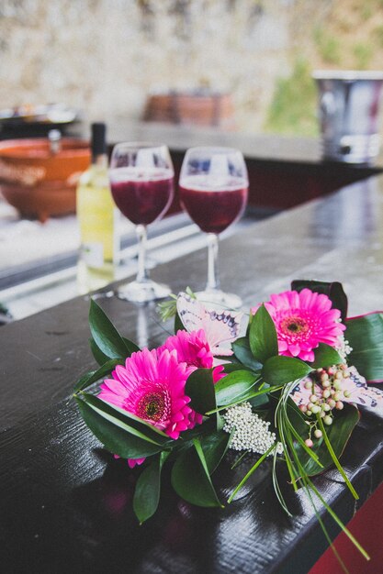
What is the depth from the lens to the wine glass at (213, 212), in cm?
89.9
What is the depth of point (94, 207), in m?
1.155
